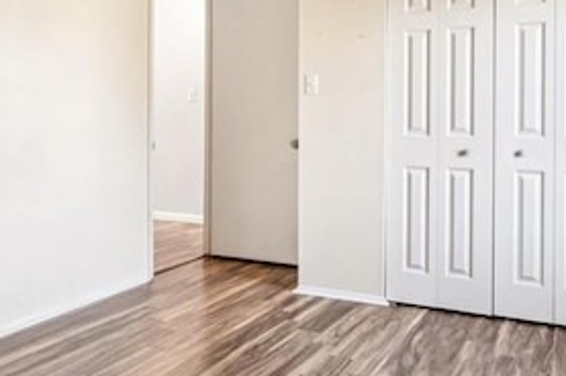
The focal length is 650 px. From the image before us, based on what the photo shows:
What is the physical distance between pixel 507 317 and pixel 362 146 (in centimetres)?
124

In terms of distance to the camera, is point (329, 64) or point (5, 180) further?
point (329, 64)

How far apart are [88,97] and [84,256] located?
95 cm

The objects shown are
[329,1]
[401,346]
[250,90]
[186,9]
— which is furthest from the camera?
[186,9]

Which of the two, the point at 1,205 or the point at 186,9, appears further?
the point at 186,9

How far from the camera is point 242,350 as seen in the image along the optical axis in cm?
317

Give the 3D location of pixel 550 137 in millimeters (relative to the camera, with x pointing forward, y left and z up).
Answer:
(3438, -1412, 274)

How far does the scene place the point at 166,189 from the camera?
22.5 ft

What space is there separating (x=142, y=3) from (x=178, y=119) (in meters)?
2.55

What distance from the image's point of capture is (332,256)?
4104 millimetres

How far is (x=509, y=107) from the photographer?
11.5ft

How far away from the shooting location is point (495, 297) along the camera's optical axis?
145 inches

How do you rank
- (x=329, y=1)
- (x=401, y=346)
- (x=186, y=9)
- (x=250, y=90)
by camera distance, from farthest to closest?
(x=186, y=9)
(x=250, y=90)
(x=329, y=1)
(x=401, y=346)

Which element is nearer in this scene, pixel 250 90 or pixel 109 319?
pixel 109 319

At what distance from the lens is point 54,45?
352 cm

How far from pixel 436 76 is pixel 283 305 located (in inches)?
63.3

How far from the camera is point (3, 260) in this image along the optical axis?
3.32 metres

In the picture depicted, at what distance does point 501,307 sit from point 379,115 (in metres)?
1.26

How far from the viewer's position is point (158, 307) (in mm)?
3833

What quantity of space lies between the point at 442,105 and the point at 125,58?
1.99 meters

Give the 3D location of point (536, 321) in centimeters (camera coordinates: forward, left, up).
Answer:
(358, -135, -70)

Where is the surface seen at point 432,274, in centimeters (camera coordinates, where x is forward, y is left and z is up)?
(384, -86, -49)

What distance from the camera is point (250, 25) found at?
480 centimetres
